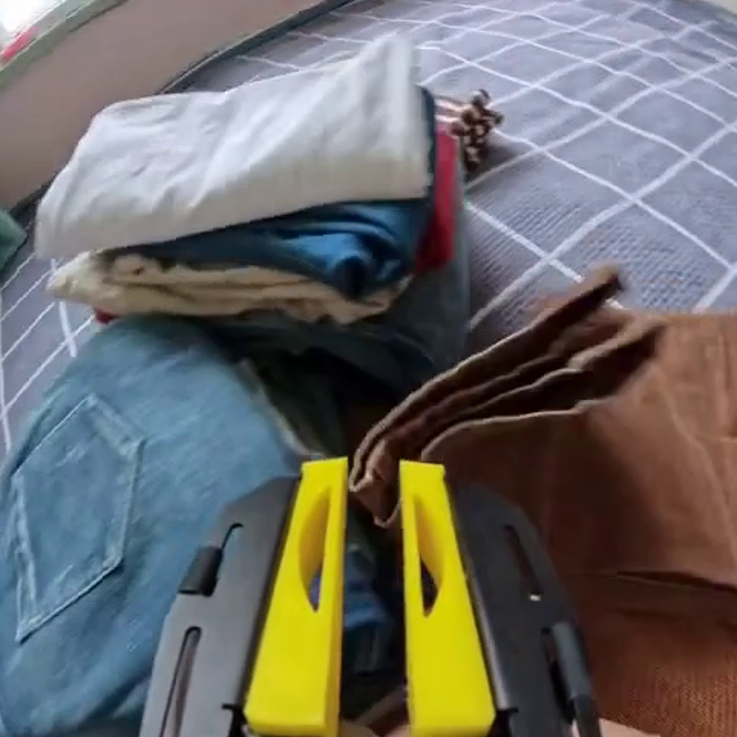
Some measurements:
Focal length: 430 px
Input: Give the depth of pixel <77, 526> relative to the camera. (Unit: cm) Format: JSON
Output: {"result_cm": 31.2}
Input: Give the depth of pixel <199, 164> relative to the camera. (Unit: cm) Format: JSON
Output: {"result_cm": 40.3}
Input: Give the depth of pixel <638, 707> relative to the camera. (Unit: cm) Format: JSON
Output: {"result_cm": 31.0}
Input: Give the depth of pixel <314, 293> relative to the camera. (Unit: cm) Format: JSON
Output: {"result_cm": 39.9}
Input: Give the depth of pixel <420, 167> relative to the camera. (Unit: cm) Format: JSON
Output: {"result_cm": 35.8}
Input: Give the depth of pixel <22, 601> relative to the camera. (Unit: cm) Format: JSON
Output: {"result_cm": 28.6}
